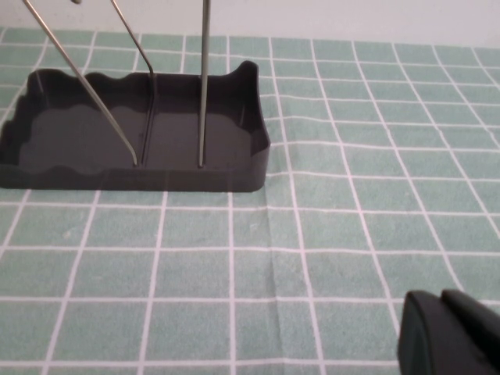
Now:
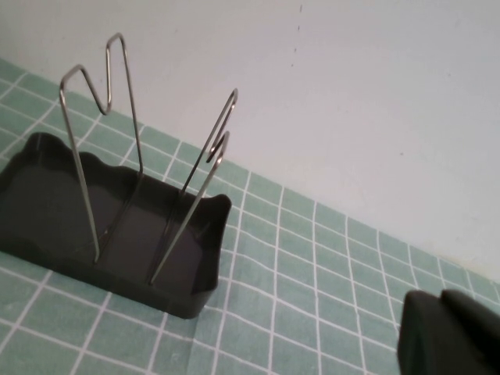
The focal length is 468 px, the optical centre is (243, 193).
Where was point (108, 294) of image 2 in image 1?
[165, 194]
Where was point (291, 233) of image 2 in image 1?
[336, 81]
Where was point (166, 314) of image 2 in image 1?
[230, 194]
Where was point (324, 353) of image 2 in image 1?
[415, 177]
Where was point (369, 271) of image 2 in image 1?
[438, 87]
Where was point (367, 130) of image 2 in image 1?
out of view
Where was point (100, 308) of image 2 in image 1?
[160, 208]
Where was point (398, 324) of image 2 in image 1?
[488, 126]
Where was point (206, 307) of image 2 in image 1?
[269, 175]
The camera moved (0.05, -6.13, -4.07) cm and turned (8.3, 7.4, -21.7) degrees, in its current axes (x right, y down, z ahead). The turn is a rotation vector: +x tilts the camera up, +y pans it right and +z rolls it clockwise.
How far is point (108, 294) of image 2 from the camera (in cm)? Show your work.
Same point in image 1: (165, 194)
Lens distortion: small
Without the rotation = (165, 194) rotated by (-8.3, -7.4, 21.7) degrees = (94, 220)
Parallax in y = 220 − 294 = -74 px
Pixels from centre = 220 − 193 = 27 px
Depth = (focal length × move down − pixels from centre × move ahead) / parallax = (468 × (-6.13) − 27 × (-4.07)) / (-74) = (-2868.84 − (-109.89)) / (-74) = -2758.95 / (-74) = 37.3 cm
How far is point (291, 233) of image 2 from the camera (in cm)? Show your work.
Same point in image 1: (336, 81)
Lens distortion: small
Without the rotation = (336, 81) rotated by (-8.3, -7.4, 21.7) degrees = (295, 180)
Parallax in y = 180 − 233 = -53 px
Pixels from centre = 180 − 193 = -13 px
Depth = (focal length × move down − pixels from centre × move ahead) / parallax = (468 × (-6.13) − (-13) × (-4.07)) / (-53) = (-2868.84 − 52.91) / (-53) = -2921.75 / (-53) = 55.1 cm
